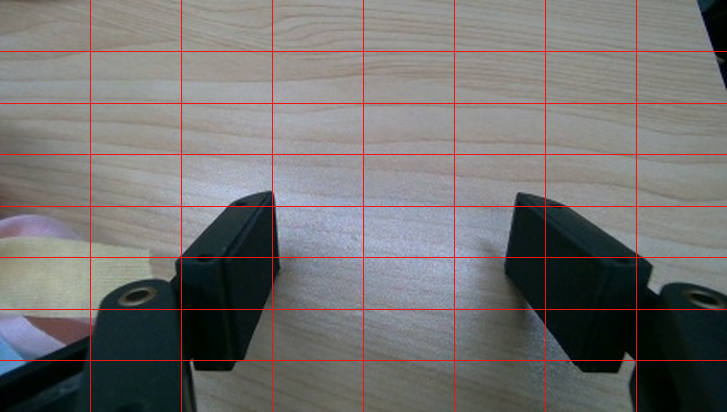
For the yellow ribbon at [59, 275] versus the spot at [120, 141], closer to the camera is the yellow ribbon at [59, 275].
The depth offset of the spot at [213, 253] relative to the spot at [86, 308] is -2.0 centimeters.
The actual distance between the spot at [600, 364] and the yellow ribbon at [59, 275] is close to 11.3 centimeters.
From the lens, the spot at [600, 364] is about 6.7 centimeters away.
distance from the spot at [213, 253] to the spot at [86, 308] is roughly 4.5 centimeters
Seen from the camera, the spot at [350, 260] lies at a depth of 10.5 centimeters.
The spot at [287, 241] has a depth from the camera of 10.8 centimeters.
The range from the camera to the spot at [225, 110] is 13.1 centimeters.
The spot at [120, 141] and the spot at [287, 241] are 7.0 centimeters apart.
